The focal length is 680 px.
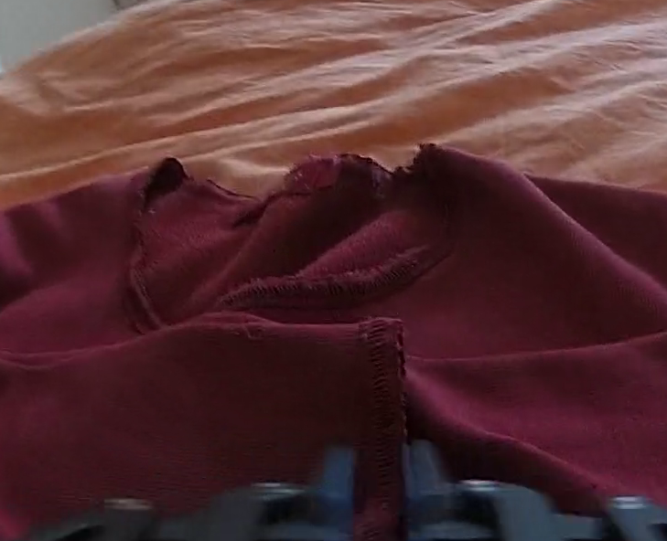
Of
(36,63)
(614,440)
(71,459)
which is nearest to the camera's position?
(614,440)

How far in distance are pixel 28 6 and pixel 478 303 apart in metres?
2.524

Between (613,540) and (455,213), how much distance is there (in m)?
0.192

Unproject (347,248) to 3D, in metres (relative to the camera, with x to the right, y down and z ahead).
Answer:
(0.005, -0.008, 0.248)

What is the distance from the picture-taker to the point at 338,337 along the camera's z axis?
0.181m

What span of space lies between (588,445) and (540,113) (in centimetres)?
21.5

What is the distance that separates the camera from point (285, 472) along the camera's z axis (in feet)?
0.514

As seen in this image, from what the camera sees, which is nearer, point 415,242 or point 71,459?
point 71,459

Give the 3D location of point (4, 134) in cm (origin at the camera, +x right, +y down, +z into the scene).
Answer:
(-26.9, -11.2, 50.1)

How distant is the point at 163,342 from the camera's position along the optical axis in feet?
0.652

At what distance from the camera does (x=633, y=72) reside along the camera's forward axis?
1.164 ft

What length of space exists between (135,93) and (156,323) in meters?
0.287

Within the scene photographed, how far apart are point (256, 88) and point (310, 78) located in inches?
1.49

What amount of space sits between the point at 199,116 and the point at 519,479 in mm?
349

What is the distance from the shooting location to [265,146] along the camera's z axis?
33.7cm

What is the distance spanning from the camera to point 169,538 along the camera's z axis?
80mm

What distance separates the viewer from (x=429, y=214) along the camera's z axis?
0.263 m

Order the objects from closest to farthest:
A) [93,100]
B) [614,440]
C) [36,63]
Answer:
1. [614,440]
2. [93,100]
3. [36,63]

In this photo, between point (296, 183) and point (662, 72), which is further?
point (662, 72)

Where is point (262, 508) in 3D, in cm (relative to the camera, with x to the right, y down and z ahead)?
(-1.0, 3.2, 8.9)

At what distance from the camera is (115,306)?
263mm

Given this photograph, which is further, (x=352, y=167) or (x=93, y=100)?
(x=93, y=100)

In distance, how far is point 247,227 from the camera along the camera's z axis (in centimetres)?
27.6
